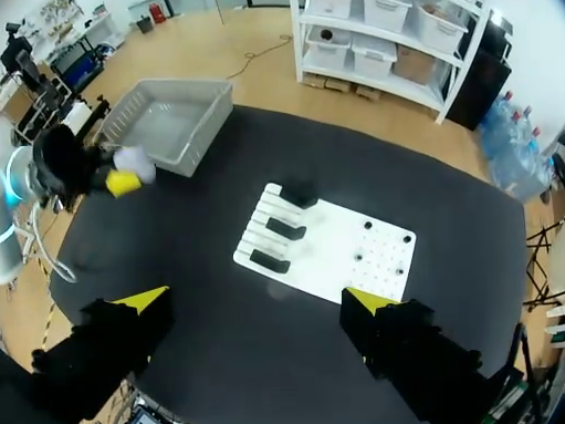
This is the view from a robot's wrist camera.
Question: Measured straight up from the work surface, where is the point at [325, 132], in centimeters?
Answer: 0.0 cm

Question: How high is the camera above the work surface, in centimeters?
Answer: 38.8 cm

